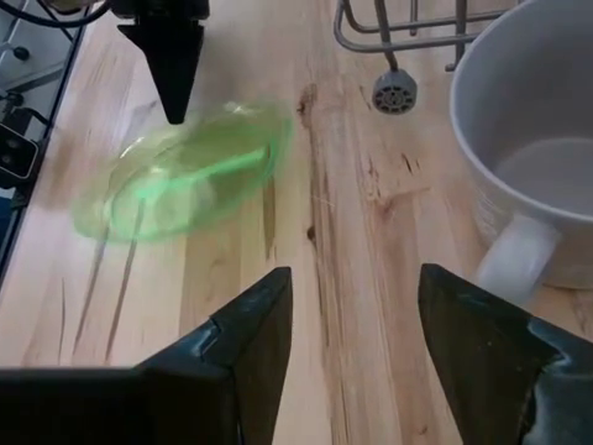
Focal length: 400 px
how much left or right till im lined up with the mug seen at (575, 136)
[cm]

Right: 13.3 cm.

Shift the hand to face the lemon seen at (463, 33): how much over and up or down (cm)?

I don't see a lemon.

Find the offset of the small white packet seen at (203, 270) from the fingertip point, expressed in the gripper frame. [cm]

No small white packet in view, so I can't say.

